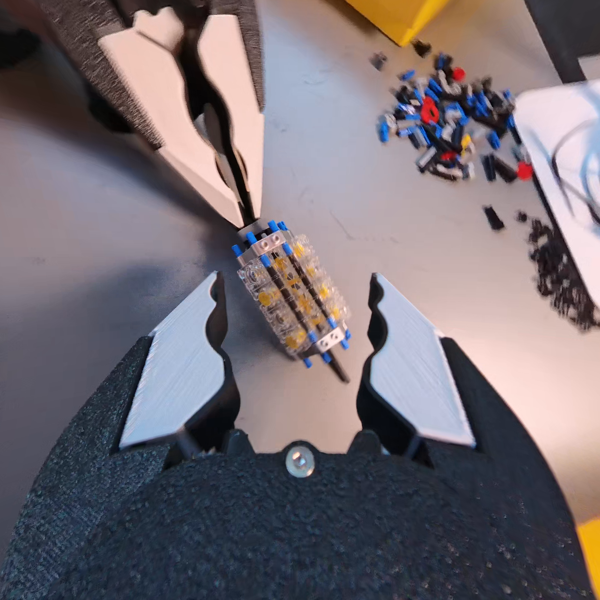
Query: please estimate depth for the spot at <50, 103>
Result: roughly 0.191 metres
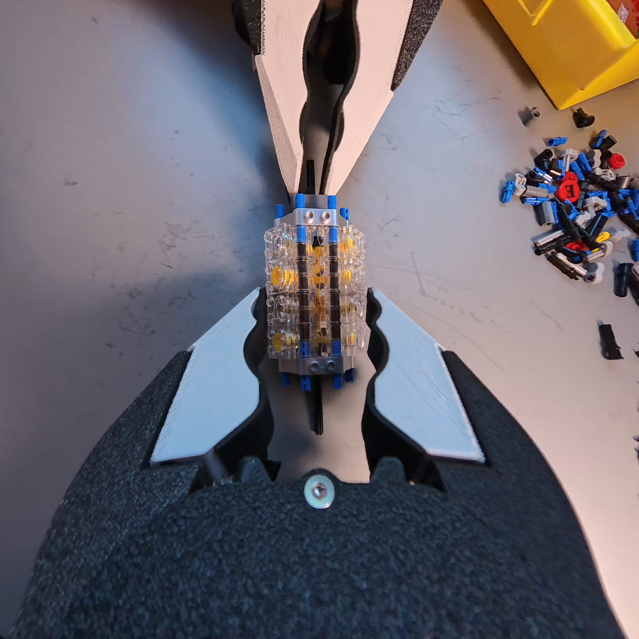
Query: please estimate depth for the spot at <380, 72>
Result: roughly 0.127 metres
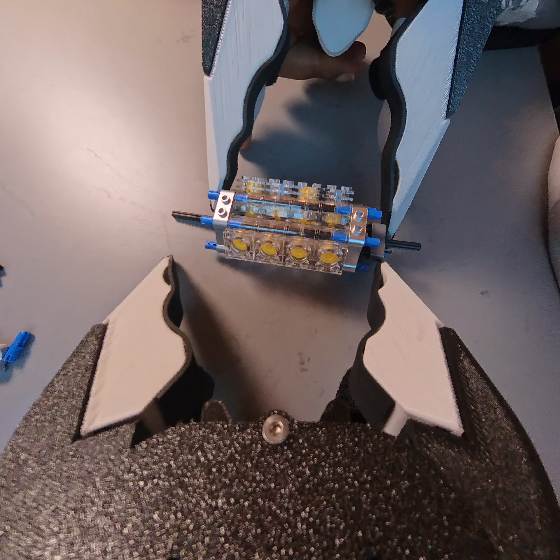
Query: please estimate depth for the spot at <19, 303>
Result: roughly 0.132 metres
